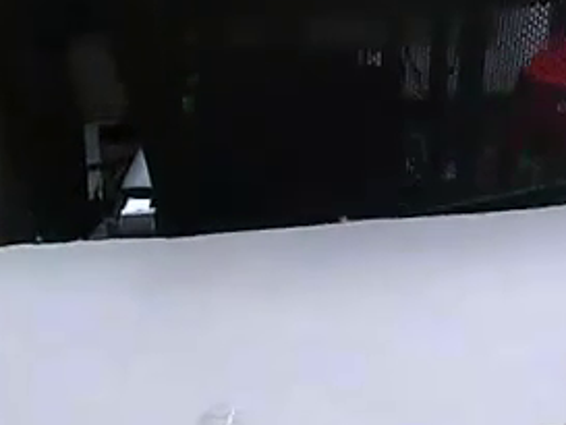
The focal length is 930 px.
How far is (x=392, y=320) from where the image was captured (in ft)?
1.369

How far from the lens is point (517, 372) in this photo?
1.248 ft

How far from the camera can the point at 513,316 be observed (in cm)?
41.4

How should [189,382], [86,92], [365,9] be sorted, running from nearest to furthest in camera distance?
[189,382]
[365,9]
[86,92]

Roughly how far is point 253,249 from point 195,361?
0.290ft

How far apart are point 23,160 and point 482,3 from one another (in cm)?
121.6

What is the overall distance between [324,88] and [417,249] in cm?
18.9

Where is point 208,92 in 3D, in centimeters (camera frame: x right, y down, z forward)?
(-4.8, -7.8, 63.2)

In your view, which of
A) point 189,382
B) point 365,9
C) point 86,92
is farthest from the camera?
point 86,92

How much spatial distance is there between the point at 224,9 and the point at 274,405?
29.1 cm

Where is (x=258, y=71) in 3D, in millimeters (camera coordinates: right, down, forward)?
(-15, -89, 615)

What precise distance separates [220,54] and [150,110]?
7.4 centimetres

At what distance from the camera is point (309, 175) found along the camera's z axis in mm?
672

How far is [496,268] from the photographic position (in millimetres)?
446

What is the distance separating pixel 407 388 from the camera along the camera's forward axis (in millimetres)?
377

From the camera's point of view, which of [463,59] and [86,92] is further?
[86,92]

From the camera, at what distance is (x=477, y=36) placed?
588mm

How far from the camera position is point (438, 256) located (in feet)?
1.510

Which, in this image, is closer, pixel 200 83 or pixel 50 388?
pixel 50 388

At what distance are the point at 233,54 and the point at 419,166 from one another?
15.3cm

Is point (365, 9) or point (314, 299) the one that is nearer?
point (314, 299)

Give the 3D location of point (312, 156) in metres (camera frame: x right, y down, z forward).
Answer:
(0.021, -0.039, 0.661)

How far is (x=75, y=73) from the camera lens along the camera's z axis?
6.318 ft
